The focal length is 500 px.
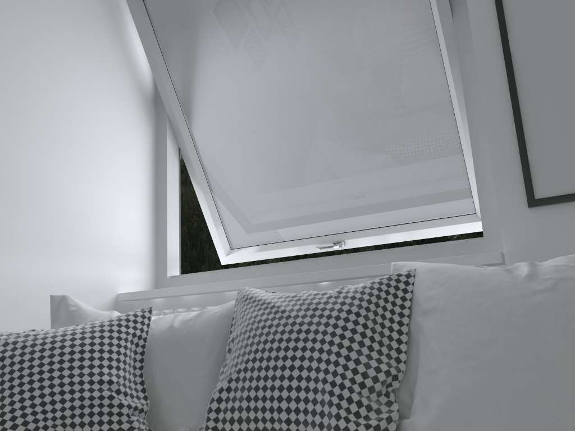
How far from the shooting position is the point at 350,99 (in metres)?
1.97

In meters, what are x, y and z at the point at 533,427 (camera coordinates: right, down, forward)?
(0.38, 0.32, 0.76)

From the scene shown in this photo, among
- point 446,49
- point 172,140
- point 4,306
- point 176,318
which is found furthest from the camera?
point 172,140

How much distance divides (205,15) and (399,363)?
1.66 metres

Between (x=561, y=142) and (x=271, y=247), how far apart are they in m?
1.34

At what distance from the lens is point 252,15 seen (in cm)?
201

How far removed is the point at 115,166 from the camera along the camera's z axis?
2076 millimetres

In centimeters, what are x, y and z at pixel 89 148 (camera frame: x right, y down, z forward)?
(-78, -26, 197)

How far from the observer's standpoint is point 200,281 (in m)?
2.05

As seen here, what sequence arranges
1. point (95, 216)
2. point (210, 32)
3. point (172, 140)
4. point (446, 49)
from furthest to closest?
point (172, 140) > point (210, 32) > point (95, 216) > point (446, 49)

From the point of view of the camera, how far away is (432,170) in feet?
6.35

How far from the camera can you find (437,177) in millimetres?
1937

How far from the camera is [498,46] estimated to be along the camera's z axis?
1.47 metres

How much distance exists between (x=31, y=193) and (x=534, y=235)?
1.60m

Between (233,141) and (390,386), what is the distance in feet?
4.89

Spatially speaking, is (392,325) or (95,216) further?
(95,216)

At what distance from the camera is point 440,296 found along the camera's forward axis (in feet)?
3.36

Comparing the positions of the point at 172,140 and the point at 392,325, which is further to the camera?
the point at 172,140

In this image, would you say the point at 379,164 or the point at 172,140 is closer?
the point at 379,164

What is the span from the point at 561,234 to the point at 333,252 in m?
5.13

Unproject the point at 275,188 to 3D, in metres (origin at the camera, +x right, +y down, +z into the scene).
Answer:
(-0.05, -0.12, 2.25)

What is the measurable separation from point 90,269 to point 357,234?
42.8 inches

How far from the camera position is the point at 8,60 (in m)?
1.72
